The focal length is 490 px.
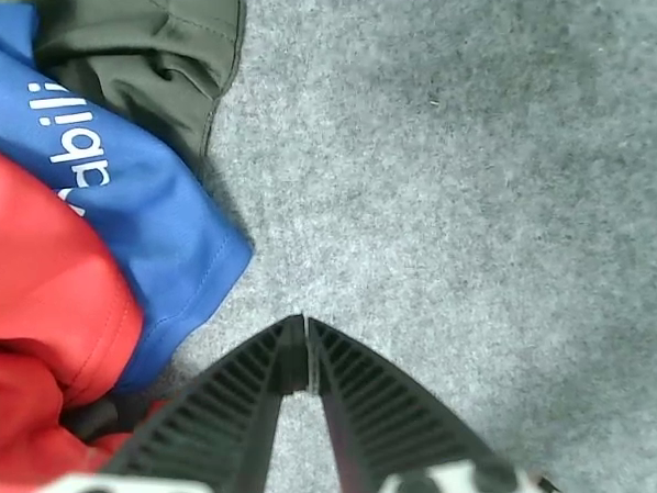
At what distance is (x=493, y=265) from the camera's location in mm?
227

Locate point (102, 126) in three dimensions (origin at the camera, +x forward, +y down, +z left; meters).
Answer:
(0.193, -0.046, 0.087)

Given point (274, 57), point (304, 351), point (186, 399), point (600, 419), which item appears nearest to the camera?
point (186, 399)

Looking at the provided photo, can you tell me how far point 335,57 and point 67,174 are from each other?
0.388 feet

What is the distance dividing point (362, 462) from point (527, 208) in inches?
6.62

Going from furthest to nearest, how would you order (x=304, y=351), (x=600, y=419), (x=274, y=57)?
(x=600, y=419)
(x=274, y=57)
(x=304, y=351)

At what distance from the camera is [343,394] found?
0.10 meters

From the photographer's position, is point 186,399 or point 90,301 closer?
point 186,399

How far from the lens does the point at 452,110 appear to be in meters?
0.21

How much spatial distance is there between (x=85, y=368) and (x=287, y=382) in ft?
0.41

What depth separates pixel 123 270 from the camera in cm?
19.8

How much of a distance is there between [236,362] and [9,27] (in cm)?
15.6

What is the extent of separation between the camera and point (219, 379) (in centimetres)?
10.5

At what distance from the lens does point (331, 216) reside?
0.23 metres

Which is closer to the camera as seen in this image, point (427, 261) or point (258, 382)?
point (258, 382)

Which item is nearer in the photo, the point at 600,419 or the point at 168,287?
the point at 168,287

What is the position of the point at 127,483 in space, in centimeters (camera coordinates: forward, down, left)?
(7.5, 3.6, 3.0)

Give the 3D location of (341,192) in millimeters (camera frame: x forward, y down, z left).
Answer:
(223, -24, -6)

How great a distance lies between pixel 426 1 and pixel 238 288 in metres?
0.15

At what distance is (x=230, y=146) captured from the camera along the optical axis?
8.69 inches

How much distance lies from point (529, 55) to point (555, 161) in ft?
0.15

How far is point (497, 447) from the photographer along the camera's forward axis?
0.25 metres

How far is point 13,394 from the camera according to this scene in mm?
183
